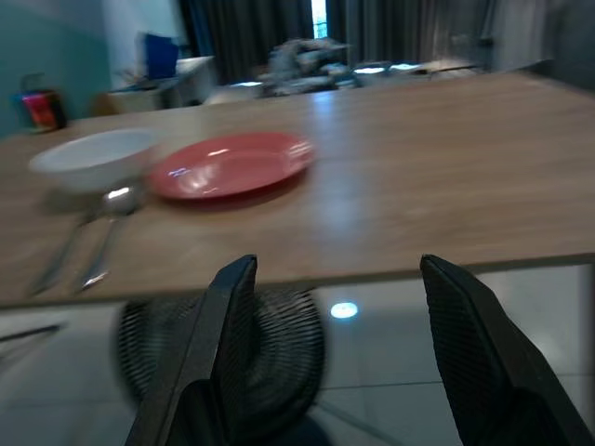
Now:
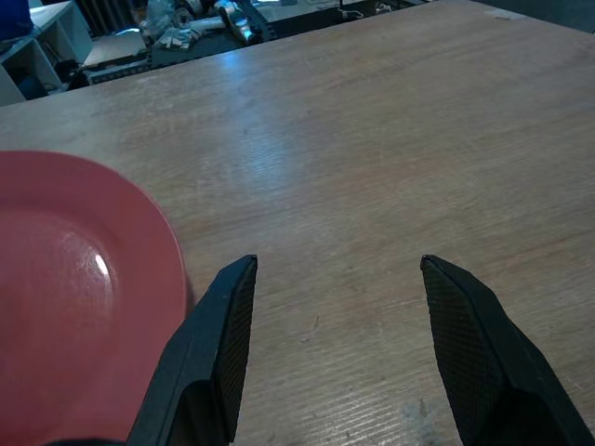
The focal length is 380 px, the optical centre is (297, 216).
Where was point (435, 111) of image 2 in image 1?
[460, 128]
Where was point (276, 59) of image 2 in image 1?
[366, 98]
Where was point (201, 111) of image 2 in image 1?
[314, 119]
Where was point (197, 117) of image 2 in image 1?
[312, 121]
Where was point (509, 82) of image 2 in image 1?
[514, 118]
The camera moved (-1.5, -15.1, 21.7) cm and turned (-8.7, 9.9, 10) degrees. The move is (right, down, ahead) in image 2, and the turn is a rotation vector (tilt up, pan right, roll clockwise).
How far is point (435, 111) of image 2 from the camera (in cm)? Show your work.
Match in image 1: (460, 128)
Lens distortion: small
With the camera's turn undone = (460, 128) rotated by (8.7, -9.9, -10) degrees = (371, 49)
Disparity in x = 371 - 435 = -64 px
Pixels from centre = 371 - 297 = 74 px
Depth = (focal length × move right - pixels from centre × move ahead) / disparity = (380 × (-1.5) - 74 × 21.7) / (-64) = (-570 - 1605.8) / (-64) = -2175.8 / (-64) = 34.0 cm
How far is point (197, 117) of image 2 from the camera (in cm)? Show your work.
Match in image 1: (312, 121)
Lens distortion: small
With the camera's turn undone = (312, 121) rotated by (8.7, -9.9, -10) degrees = (222, 60)
Disparity in y = 60 - 117 = -57 px
Pixels from centre = 60 - 216 = -156 px
Depth = (focal length × move down - pixels from centre × move ahead) / disparity = (380 × (-15.1) - (-156) × 21.7) / (-57) = (-5738 - (-3385.2)) / (-57) = -2352.8 / (-57) = 41.3 cm
